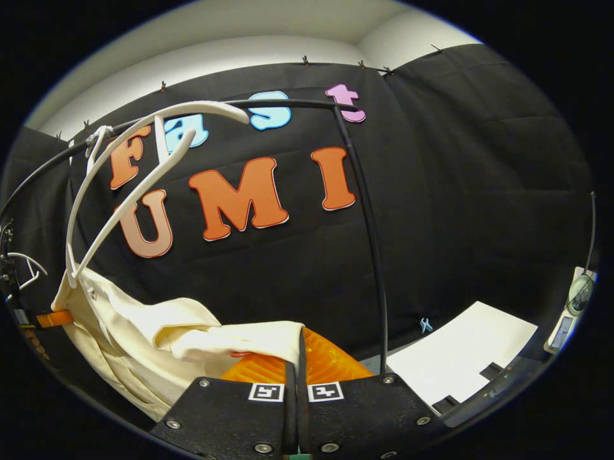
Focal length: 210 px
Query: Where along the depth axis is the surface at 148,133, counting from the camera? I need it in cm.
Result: ~64.6 centimeters
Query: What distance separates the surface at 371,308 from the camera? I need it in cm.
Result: ~98.7 centimeters
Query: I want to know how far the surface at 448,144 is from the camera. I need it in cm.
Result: ~80.6 centimeters
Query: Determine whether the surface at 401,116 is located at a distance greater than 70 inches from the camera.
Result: no
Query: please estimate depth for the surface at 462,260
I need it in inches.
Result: ~41.0 inches
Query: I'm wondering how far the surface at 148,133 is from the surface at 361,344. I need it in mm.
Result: ~1751 millimeters
